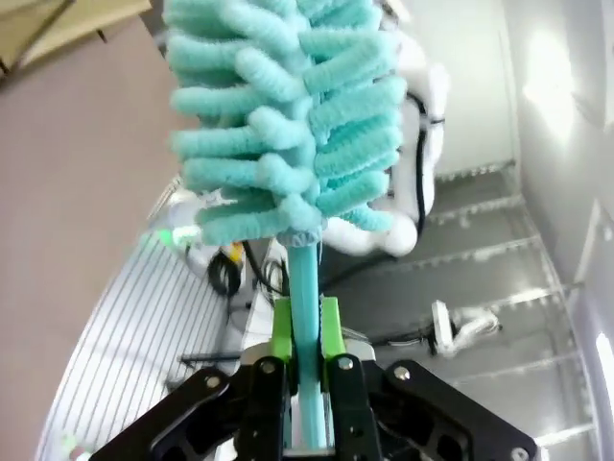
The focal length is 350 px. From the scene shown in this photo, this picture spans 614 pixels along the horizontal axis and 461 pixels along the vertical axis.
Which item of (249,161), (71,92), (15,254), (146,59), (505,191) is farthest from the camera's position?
(505,191)

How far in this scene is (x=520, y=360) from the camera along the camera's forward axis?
2200mm

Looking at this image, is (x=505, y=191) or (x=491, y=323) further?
(x=505, y=191)

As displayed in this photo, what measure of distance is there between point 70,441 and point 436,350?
2.415ft

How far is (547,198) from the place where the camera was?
2740mm

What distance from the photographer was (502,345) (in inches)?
92.78

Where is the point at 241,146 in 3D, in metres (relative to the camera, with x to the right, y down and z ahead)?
(-0.018, -0.024, 0.091)

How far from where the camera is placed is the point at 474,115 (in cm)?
327.0

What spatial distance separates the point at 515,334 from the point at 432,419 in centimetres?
287.6

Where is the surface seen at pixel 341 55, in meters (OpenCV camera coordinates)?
(0.009, -0.051, 0.089)

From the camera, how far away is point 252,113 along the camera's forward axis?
0.087 meters

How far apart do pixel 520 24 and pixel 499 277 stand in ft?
7.271

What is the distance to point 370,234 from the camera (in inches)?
35.98

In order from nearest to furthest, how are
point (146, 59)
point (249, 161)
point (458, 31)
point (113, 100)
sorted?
1. point (249, 161)
2. point (113, 100)
3. point (146, 59)
4. point (458, 31)

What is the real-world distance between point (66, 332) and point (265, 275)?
80.3cm

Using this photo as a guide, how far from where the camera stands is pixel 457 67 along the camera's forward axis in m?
2.930

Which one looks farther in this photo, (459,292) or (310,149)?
(459,292)

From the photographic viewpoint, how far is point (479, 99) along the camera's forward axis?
312.1 centimetres

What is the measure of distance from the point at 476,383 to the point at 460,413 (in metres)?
2.706

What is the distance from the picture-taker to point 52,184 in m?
0.498

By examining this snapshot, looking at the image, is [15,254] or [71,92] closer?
[15,254]

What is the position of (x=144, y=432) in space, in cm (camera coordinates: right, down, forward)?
(-4.4, 5.2, 7.5)

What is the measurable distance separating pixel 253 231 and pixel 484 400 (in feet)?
8.841
